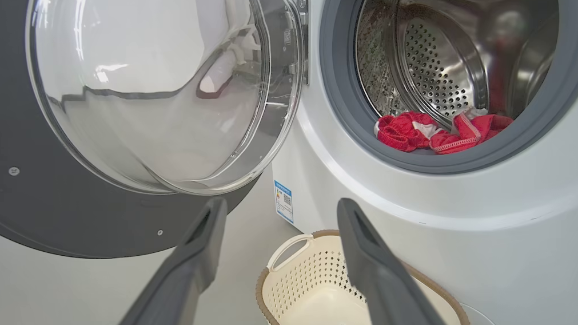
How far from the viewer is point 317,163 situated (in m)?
0.55

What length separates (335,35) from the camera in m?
0.45

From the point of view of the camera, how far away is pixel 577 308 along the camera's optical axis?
309 millimetres

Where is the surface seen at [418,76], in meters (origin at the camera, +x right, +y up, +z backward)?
(0.313, 0.208, -0.696)

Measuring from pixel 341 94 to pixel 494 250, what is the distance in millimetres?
305

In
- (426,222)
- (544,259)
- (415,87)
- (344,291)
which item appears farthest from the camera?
(415,87)

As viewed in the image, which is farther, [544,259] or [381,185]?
[381,185]

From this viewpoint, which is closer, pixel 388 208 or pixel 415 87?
pixel 388 208

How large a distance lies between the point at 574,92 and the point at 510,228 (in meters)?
0.16

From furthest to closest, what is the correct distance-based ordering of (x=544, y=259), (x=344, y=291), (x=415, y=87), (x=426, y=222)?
(x=415, y=87)
(x=344, y=291)
(x=426, y=222)
(x=544, y=259)

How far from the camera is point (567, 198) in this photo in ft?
0.95

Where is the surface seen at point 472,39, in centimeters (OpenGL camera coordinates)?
(39.4, 26.5, -61.3)

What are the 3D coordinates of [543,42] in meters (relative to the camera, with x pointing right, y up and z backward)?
(0.459, 0.217, -0.510)

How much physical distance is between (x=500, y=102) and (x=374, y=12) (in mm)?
332

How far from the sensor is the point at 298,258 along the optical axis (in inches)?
20.48

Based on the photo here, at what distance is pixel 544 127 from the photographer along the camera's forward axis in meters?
0.29

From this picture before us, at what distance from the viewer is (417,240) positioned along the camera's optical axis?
44.5cm

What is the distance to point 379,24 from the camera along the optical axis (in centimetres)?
63.9

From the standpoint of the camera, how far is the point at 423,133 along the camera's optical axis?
0.46 m

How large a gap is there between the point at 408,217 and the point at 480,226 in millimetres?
99

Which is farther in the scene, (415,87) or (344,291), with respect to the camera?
(415,87)

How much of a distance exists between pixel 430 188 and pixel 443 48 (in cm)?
40.6

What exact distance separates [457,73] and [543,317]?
507mm
